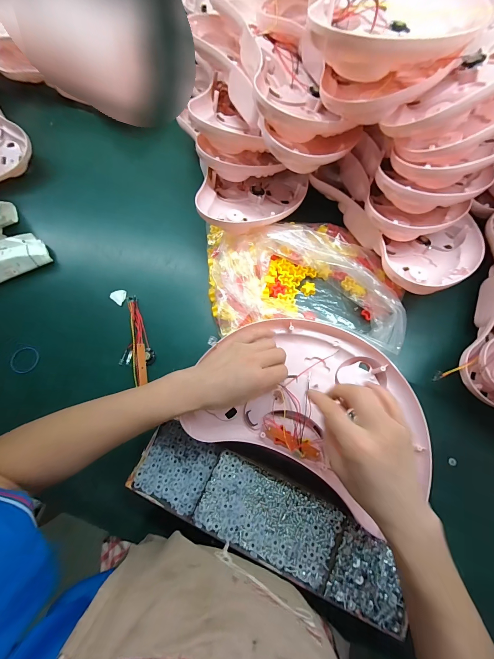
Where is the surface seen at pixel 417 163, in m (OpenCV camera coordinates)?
(0.223, -0.217, 0.362)

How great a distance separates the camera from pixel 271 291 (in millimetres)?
478

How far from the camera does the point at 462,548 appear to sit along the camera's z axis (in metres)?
0.420

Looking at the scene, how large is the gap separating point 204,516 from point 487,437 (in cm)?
44.0

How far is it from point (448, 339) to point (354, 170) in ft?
1.117

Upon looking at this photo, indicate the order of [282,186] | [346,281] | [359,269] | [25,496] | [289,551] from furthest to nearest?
[282,186] > [346,281] > [359,269] > [289,551] > [25,496]

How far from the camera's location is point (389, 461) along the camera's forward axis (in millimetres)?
264

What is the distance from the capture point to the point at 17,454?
27.0 cm

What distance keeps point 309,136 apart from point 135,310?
1.244 feet

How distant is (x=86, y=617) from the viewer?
0.618 feet

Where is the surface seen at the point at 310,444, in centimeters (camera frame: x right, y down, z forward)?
(9.1, 16.6, 40.0)

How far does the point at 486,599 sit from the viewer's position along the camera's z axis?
1.285 feet

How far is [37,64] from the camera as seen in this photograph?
0.482 m

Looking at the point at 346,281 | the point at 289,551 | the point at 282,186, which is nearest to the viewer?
the point at 289,551

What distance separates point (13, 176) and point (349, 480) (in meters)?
0.802

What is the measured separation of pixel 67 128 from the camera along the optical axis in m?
0.643

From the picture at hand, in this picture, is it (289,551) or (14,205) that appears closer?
(289,551)

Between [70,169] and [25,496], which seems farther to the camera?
[70,169]

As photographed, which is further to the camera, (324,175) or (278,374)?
(324,175)

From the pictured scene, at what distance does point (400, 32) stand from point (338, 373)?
16.61 inches

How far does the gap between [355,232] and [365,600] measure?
1.751ft

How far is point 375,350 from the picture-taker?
1.323ft

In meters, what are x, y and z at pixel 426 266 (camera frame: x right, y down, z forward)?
(0.295, -0.103, 0.455)
